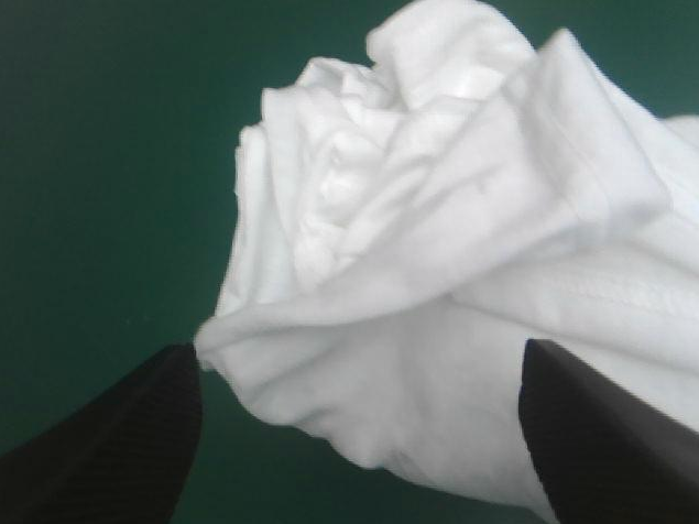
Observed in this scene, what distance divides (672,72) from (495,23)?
6.4 centimetres

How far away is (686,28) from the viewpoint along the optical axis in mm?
189

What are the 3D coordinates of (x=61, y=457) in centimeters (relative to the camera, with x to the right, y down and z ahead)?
(-4.0, 2.7, 7.8)

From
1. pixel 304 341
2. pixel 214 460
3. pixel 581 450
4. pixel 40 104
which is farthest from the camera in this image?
pixel 40 104

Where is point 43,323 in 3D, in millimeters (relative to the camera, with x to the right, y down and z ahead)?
(-173, 34, 312)

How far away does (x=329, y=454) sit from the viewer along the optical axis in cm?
22.1

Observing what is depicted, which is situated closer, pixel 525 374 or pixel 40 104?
pixel 525 374

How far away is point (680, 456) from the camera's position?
0.246 ft

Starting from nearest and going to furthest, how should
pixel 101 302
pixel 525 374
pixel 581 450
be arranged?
1. pixel 581 450
2. pixel 525 374
3. pixel 101 302

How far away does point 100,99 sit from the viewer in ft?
1.08

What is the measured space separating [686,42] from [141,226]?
0.26 metres

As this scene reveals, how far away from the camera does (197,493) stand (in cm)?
24.5

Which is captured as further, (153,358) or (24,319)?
(24,319)

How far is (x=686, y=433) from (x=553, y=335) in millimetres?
92

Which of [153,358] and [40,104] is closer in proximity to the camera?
[153,358]

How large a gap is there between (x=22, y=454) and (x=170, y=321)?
19.6cm

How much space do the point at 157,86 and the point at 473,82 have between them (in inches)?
7.59

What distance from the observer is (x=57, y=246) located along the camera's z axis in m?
0.32

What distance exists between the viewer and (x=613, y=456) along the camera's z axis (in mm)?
84

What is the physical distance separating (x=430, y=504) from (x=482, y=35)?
175 millimetres

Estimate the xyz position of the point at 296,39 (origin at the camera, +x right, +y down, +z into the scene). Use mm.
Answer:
(-27, -112, 270)

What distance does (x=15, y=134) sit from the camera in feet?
1.19

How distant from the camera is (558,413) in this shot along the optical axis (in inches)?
4.05
